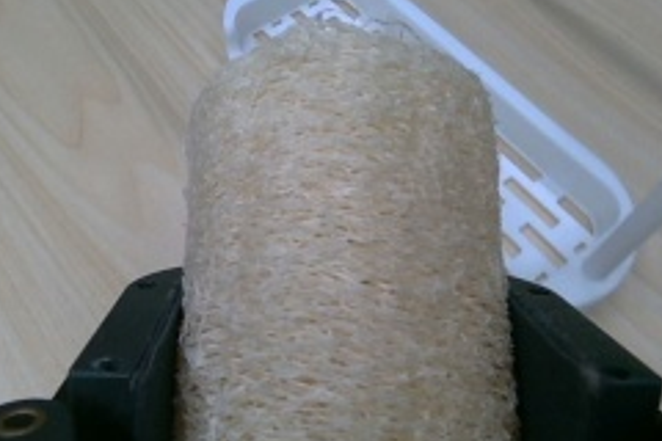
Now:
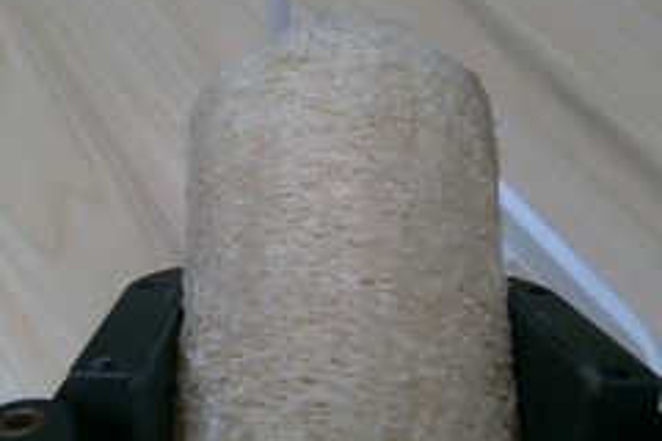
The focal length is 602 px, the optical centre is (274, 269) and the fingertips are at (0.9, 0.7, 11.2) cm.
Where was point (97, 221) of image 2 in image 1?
[115, 115]
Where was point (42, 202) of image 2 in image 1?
[64, 105]
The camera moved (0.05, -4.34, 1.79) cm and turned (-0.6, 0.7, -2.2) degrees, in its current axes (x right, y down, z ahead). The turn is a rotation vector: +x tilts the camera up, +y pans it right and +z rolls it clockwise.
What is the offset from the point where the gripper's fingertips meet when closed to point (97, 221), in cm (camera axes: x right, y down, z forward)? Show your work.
Match in image 1: (115, 115)
Lens distortion: small
Without the rotation = (115, 115) rotated by (0.6, -0.7, 2.2) degrees = (113, 102)
Disparity in y = 102 - 221 = -119 px
Pixels from centre = 102 - 269 = -167 px
Depth = (focal length * move down - pixels from centre * move ahead) / disparity = (602 * (-4.34) - (-167) * 1.79) / (-119) = (-2612.68 - (-298.93)) / (-119) = -2313.75 / (-119) = 19.4 cm
Right of the camera = (x - centre x) * depth / focal length = (97 - 274) * 19.4 / 602 = -5.7 cm
Down from the camera = (y - centre y) * depth / focal length = (221 - 269) * 19.4 / 602 = -1.5 cm
Offset = (right, down, depth) - fingertips = (-5.7, -1.5, 19.4) - (0.9, 0.7, 11.2) = (-6.6, -2.2, 8.2) cm
Would the fingertips close on that exact spot? no
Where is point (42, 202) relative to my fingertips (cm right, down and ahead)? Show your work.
Match in image 1: (64, 105)
Lens distortion: small
Without the rotation = (64, 105) rotated by (0.6, -0.7, 2.2) degrees = (62, 89)
Disparity in y = 89 - 202 = -113 px
Pixels from centre = 89 - 269 = -180 px
Depth = (focal length * move down - pixels from centre * move ahead) / disparity = (602 * (-4.34) - (-180) * 1.79) / (-113) = (-2612.68 - (-322.2)) / (-113) = -2290.48 / (-113) = 20.3 cm
Right of the camera = (x - centre x) * depth / focal length = (42 - 274) * 20.3 / 602 = -7.8 cm
Down from the camera = (y - centre y) * depth / focal length = (202 - 269) * 20.3 / 602 = -2.3 cm
Offset = (right, down, depth) - fingertips = (-7.8, -2.3, 20.3) - (0.9, 0.7, 11.2) = (-8.7, -3.0, 9.1) cm
Would the fingertips close on that exact spot? no
